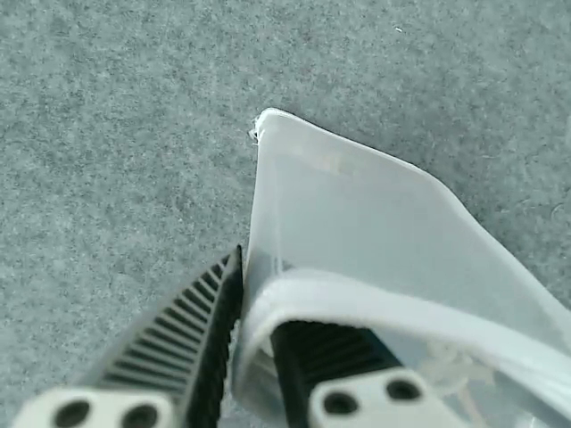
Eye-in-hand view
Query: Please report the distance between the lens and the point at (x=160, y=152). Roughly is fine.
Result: 0.28m from the camera.
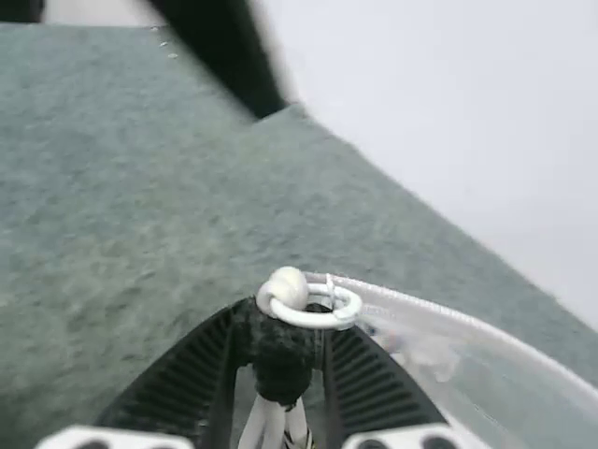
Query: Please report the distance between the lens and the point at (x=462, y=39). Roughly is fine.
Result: 0.46m from the camera.
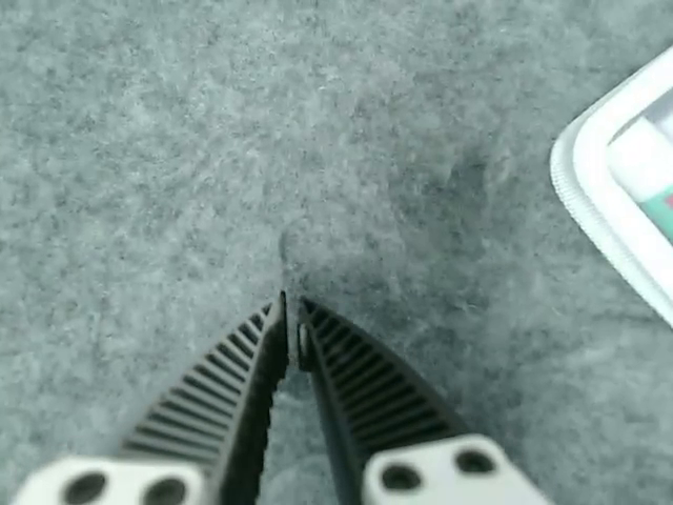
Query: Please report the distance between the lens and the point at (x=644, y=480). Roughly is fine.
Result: 0.15m from the camera.
